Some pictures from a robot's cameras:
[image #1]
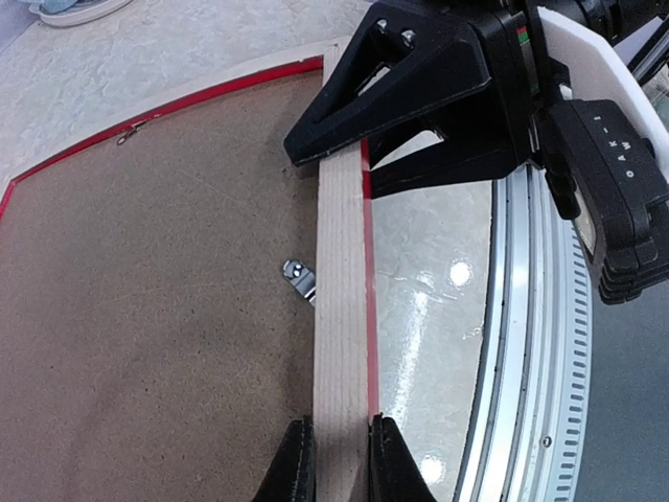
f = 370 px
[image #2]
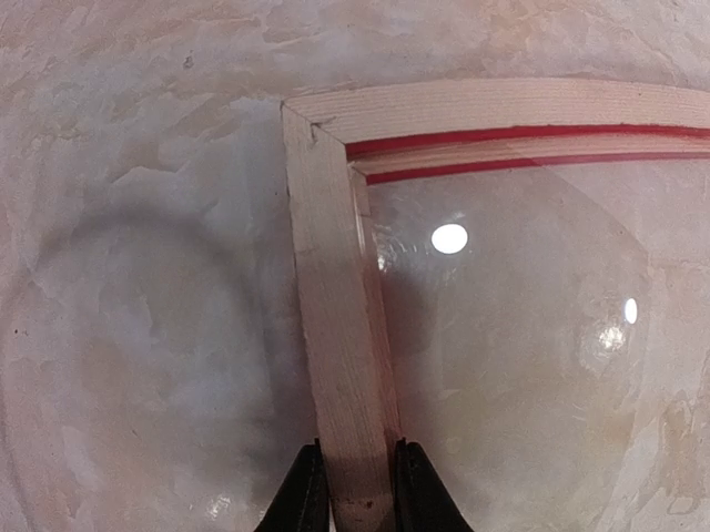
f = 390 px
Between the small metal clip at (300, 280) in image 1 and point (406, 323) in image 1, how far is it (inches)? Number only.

6.9

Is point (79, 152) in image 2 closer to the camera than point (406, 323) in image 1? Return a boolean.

true

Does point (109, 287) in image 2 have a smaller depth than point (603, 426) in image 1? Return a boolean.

true

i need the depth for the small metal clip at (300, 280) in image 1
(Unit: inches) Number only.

5.0

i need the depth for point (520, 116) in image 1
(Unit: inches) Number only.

4.9

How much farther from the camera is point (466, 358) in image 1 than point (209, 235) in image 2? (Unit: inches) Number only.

6.6

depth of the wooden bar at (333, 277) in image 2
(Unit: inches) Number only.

3.5

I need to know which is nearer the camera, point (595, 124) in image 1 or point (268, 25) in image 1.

point (595, 124) in image 1

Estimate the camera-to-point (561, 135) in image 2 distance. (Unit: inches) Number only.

4.0

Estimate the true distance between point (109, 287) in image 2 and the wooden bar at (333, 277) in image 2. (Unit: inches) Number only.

3.1

